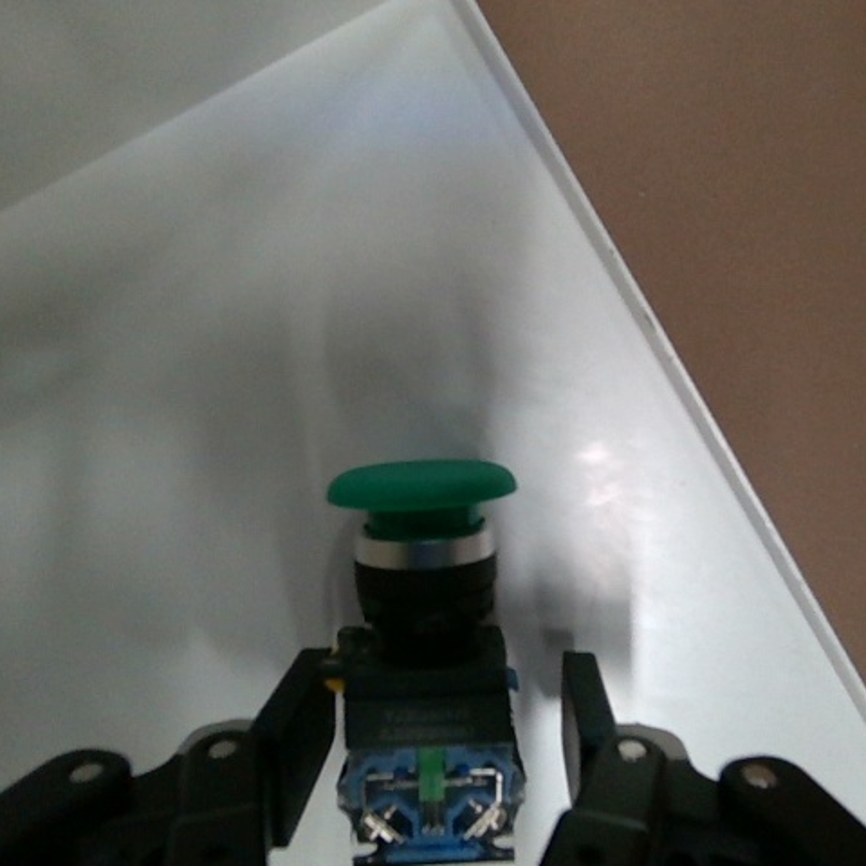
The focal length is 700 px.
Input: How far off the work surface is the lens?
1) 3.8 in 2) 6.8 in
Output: 2
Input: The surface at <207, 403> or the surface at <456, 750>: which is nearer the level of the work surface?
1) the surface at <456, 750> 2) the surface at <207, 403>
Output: 2
